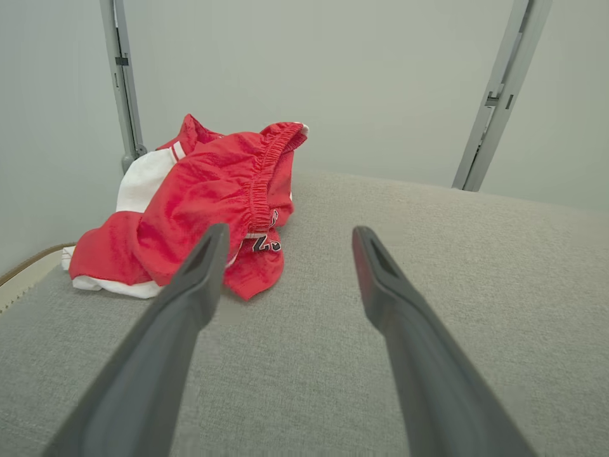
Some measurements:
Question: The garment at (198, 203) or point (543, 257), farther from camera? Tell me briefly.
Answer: Farther: point (543, 257)

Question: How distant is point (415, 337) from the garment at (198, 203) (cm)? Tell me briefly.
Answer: It's about 26.3cm.

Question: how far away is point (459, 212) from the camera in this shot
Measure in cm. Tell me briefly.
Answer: About 45.1cm.

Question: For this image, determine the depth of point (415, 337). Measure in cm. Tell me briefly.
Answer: About 7.0cm from the camera.

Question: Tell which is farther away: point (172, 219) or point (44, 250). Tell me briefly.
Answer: Point (44, 250).

